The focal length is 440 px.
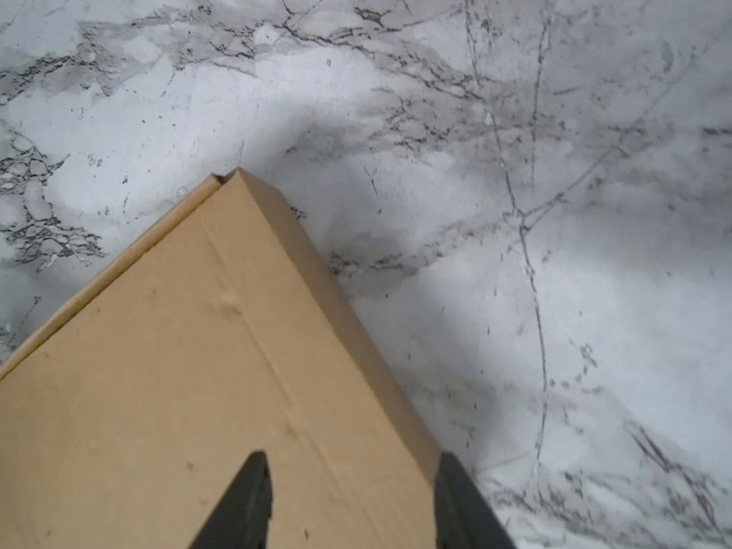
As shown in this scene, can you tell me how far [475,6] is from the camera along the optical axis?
0.612 ft

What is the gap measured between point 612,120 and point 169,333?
191 mm

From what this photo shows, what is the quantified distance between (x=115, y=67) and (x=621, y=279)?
267 millimetres

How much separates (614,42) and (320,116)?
0.128 m

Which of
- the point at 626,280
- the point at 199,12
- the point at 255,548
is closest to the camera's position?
the point at 255,548

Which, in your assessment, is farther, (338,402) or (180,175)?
(180,175)

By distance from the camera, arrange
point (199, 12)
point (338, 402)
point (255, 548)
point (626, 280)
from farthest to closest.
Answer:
1. point (199, 12)
2. point (626, 280)
3. point (338, 402)
4. point (255, 548)

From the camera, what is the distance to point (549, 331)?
0.183m

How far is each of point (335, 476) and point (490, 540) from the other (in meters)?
0.091

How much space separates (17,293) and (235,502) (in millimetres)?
244

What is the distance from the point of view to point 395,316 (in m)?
0.198

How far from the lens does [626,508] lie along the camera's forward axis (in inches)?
7.03

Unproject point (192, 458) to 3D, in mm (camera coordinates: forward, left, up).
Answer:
(169, 64, -62)

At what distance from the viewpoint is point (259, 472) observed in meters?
0.091

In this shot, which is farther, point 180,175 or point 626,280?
point 180,175

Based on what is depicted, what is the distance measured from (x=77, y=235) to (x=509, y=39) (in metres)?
0.239

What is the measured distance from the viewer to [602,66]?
175 millimetres

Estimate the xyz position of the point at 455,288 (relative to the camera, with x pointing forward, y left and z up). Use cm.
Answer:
(19.1, -3.8, -0.5)

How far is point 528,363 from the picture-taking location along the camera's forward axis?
0.608 ft

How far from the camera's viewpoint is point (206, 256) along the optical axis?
0.538ft

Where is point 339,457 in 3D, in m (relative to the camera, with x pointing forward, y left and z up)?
(0.156, 0.009, -0.057)

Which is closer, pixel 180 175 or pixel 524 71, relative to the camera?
pixel 524 71

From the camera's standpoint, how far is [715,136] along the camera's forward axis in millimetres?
167
